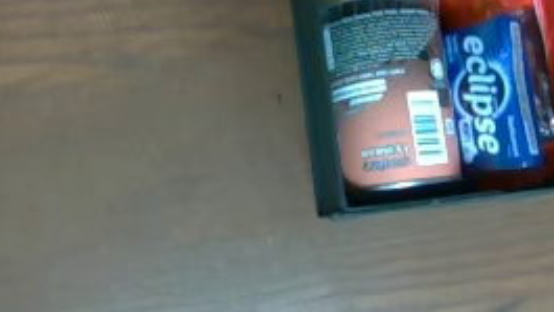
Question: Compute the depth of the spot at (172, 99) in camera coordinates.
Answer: 40.4 centimetres from the camera.

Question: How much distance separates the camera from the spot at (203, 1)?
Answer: Close to 41.1 centimetres.

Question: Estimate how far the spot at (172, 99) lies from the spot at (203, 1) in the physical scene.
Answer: approx 6.4 centimetres

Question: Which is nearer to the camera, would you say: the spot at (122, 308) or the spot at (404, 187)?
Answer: Looks like the spot at (404, 187).

